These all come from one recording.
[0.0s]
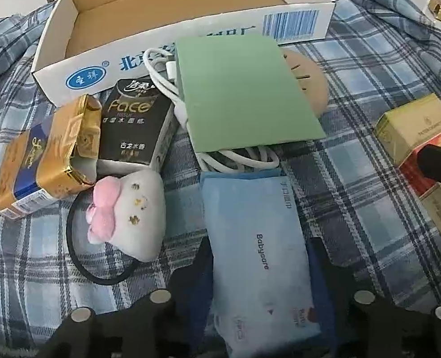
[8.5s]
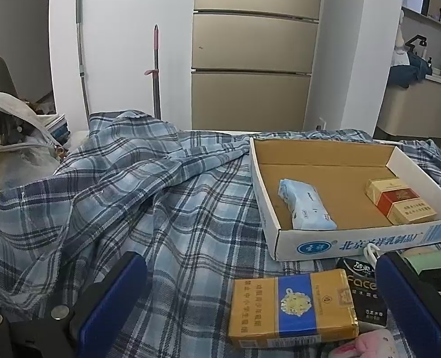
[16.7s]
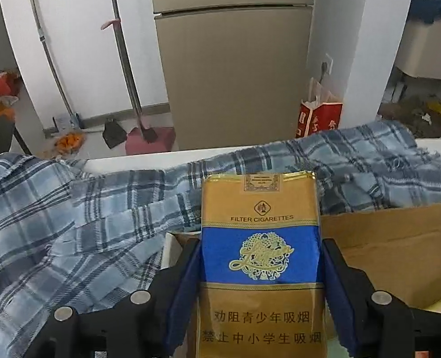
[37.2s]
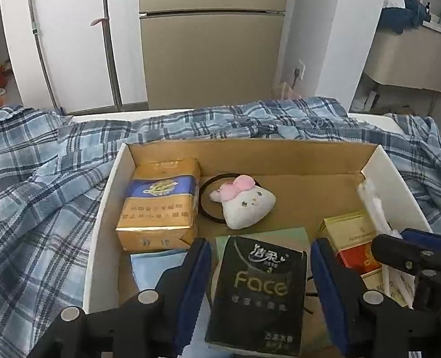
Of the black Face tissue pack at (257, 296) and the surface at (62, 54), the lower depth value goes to the black Face tissue pack at (257, 296).
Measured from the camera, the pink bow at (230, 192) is 20.8 cm away.
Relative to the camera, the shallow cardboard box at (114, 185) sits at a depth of 19.4 cm.
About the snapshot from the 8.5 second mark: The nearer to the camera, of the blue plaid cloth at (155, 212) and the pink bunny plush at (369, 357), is the pink bunny plush.
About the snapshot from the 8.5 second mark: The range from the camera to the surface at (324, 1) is 133.2 cm.
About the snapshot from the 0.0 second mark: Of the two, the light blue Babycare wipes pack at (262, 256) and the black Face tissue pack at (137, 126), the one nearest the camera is the light blue Babycare wipes pack.
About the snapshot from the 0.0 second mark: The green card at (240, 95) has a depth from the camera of 14.1 cm.
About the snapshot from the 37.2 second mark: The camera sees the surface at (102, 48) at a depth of 128.5 cm.
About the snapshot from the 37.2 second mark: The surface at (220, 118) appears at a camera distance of 31.1 cm.
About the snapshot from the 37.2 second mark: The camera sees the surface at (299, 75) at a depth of 135.0 cm.
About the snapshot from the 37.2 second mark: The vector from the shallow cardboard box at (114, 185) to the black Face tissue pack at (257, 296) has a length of 12.9 cm.
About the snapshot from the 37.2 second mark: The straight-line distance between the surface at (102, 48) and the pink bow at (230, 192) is 145.7 cm.
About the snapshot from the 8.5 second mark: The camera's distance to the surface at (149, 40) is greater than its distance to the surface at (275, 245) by 117.3 cm.
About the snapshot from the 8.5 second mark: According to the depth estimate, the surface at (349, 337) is 14.4 cm from the camera.
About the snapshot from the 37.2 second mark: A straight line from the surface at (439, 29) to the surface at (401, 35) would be 28.7 cm long.
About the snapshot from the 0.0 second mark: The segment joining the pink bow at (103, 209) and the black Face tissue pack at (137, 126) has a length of 5.1 cm.
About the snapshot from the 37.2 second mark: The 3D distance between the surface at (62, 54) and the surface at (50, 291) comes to 153.6 cm.
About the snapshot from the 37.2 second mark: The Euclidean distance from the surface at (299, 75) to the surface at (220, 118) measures 122.0 cm.
